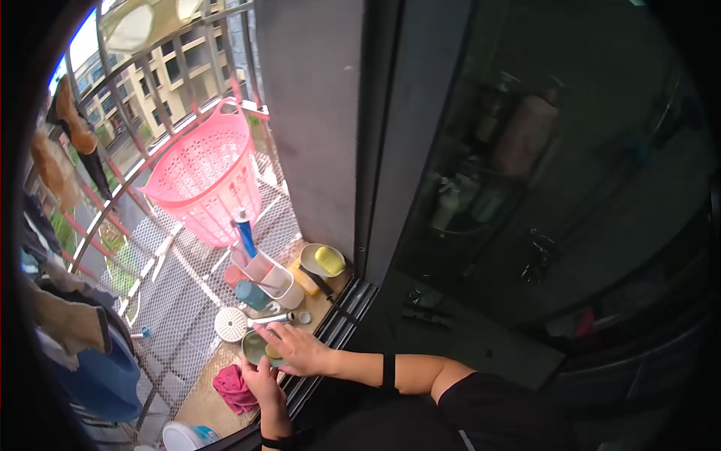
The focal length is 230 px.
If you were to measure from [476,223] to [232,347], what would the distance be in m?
0.90

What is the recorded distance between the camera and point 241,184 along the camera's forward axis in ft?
1.76

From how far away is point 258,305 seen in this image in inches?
21.44

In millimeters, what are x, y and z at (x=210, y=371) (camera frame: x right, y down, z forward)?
(-447, 399, 418)

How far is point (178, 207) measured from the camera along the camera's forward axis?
422 mm

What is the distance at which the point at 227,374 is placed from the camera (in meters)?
0.41

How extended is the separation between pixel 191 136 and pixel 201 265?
436 mm

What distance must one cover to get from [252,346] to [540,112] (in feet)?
2.79

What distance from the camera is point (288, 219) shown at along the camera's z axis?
2.389 feet

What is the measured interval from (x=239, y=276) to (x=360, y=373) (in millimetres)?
384

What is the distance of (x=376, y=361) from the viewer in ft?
1.19

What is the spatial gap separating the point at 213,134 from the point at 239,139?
0.367 feet

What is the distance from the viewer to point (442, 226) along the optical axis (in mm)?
766

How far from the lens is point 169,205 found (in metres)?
0.41

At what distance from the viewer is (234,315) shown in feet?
1.65

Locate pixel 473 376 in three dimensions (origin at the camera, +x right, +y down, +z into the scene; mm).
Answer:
(147, 219, 260)

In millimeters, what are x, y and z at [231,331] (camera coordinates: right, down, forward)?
(-371, 276, 476)
